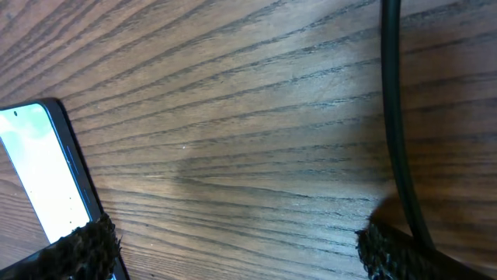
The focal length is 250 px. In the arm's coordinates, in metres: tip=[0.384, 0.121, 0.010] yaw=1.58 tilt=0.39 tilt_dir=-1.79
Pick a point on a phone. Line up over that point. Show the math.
Phone: pixel (36, 134)
Spot straight below the gripper: (264, 200)
Error right in the image ≈ -0.150 m
Error up in the image ≈ 0.013 m
Image right, in the arm's axes = (cos(yaw), sin(yaw)) = (cos(1.58), sin(1.58)) = (-0.009, 1.000)
Image up, in the arm's axes = (-sin(yaw), cos(yaw)) = (-1.000, -0.009)
Move = error right × image right + error up × image up = -0.150 × (-0.009, 1.000) + 0.013 × (-1.000, -0.009) = (-0.012, -0.150) m
Goal = tip + move = (0.384, 0.121) + (-0.012, -0.150) = (0.372, -0.029) m
Distance to move = √((-0.012)² + (-0.150)²) = 0.150 m
Lined up already (within 0.02 m)? 0.150 ≥ 0.02, so no
